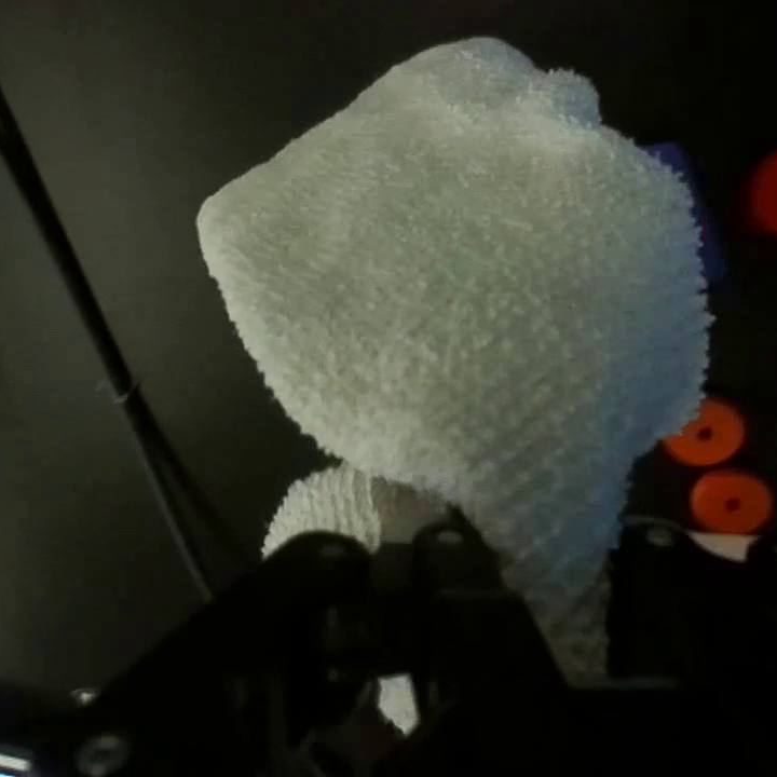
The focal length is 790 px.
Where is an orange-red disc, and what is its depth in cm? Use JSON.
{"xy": [732, 498], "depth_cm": 39.9}
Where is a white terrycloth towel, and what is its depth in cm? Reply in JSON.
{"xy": [535, 332], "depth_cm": 13.2}
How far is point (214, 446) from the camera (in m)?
0.453
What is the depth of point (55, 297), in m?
0.423
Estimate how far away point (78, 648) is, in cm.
54.6
